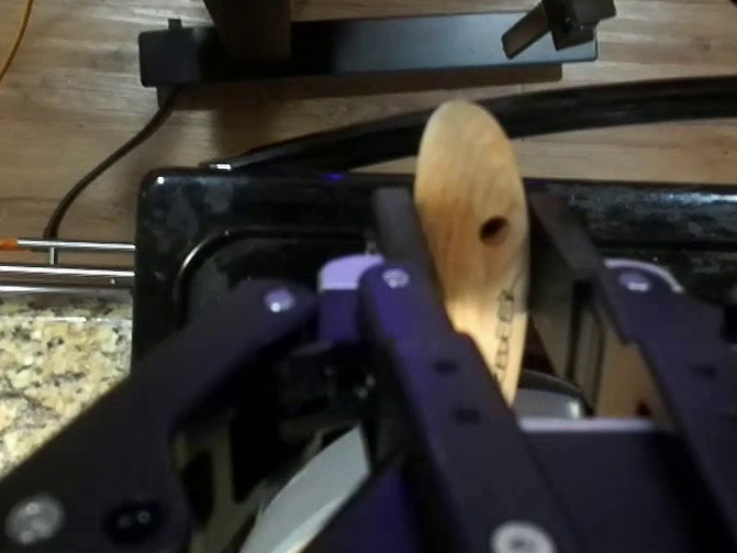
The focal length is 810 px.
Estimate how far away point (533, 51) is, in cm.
119.9
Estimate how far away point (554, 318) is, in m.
0.144
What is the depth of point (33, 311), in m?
0.375
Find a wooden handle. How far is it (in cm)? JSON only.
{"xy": [468, 195], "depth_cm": 15.0}
